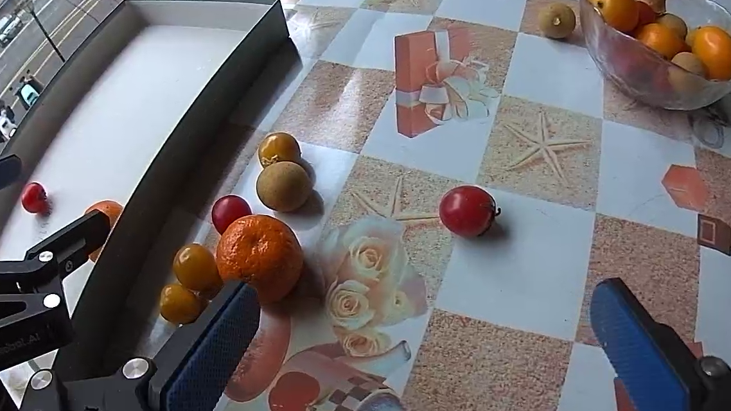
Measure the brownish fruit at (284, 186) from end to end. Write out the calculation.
Actual size ~ 2.4 cm
Edge pixels: (284, 161), (284, 211)
Apparent size = 211 - 161 = 50 px
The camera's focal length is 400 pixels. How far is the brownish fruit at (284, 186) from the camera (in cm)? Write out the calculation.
Distance from the camera = focal length * actual size / apparent size = 400 * 2.4 / 50 = 19.2 cm
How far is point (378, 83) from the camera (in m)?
0.24
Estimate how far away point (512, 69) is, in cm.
24.1
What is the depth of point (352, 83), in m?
0.24
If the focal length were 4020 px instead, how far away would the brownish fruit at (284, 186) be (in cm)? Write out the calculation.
Distance from the camera = focal length * actual size / apparent size = 4020 * 2.4 / 50 = 193.0 cm
